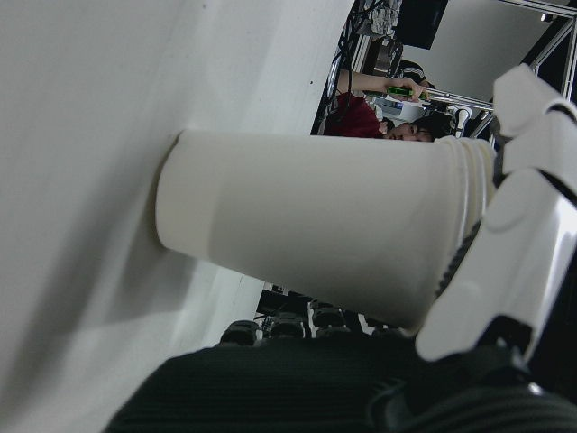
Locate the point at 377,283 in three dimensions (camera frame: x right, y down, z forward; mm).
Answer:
(26, 19, 126)

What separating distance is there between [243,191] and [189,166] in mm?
27

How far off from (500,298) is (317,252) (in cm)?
6.6

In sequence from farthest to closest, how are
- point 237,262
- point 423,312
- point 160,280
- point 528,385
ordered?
1. point 160,280
2. point 237,262
3. point 423,312
4. point 528,385

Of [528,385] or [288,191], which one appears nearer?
[528,385]

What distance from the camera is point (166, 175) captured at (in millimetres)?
158

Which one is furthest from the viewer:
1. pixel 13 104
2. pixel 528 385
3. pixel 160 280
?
pixel 160 280

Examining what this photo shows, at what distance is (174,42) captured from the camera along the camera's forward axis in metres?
0.146

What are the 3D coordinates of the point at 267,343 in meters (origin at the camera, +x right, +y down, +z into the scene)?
(-0.005, 0.029, 0.097)

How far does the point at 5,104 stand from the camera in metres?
0.086

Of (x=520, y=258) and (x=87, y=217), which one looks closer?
(x=520, y=258)

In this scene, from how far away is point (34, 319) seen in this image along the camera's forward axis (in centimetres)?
11.3

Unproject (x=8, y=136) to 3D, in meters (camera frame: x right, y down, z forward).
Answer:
(-0.060, -0.018, 0.089)

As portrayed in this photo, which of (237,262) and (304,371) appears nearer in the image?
(304,371)

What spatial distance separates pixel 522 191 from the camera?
0.080 metres

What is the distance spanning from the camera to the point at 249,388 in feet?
0.259

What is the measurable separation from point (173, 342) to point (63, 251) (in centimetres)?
12.7

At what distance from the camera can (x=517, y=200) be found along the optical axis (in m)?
0.080

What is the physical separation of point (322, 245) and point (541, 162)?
0.216 ft

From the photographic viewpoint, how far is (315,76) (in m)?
0.450

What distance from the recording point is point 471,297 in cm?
7.6

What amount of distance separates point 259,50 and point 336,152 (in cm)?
13.1

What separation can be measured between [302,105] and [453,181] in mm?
326
